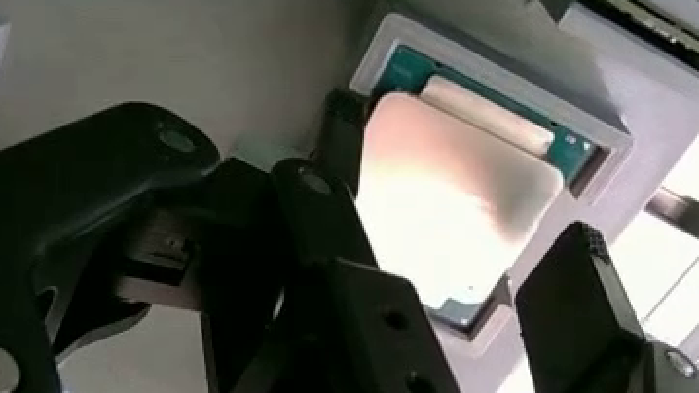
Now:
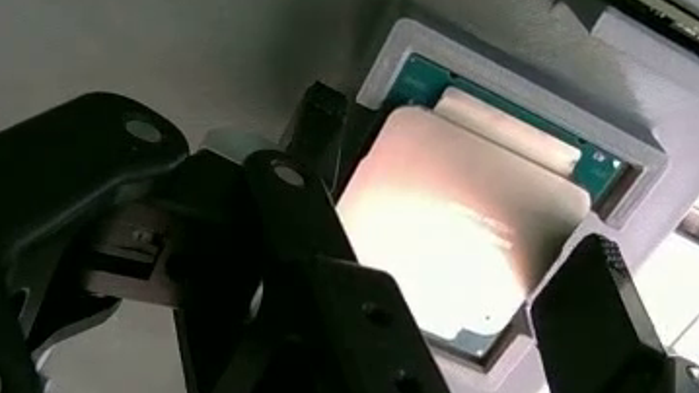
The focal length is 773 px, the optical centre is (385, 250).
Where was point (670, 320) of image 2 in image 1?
[642, 295]
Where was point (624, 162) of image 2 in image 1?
[593, 144]
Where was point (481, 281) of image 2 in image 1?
[466, 254]
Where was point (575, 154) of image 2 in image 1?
[548, 137]
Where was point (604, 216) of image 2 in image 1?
[576, 195]
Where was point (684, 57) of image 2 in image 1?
[642, 47]
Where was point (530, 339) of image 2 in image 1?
[511, 311]
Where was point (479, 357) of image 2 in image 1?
[465, 325]
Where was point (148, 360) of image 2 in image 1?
[158, 332]
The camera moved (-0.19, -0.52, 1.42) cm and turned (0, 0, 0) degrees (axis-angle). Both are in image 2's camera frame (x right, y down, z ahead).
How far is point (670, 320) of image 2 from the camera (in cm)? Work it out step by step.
Same point in image 1: (642, 295)
Lens distortion: small
Corrected for the turn = (642, 295) rotated by (0, 0, 0) degrees = (642, 295)
Shift in x = 642 - 670 = -28 px
Pixels from centre = 642 - 385 = 257 px
Depth = (focal length * move right - pixels from centre * move ahead) / shift = (773 * (-0.19) - 257 * 1.42) / (-28) = (-146.87 - 364.94) / (-28) = -511.81 / (-28) = 18.3 cm
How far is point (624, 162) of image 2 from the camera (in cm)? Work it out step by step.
Same point in image 1: (593, 144)
Lens distortion: small
Corrected for the turn = (593, 144) rotated by (0, 0, 0) degrees = (593, 144)
Shift in x = 593 - 624 = -31 px
Pixels from centre = 593 - 385 = 208 px
Depth = (focal length * move right - pixels from centre * move ahead) / shift = (773 * (-0.19) - 208 * 1.42) / (-31) = (-146.87 - 295.36) / (-31) = -442.23 / (-31) = 14.3 cm
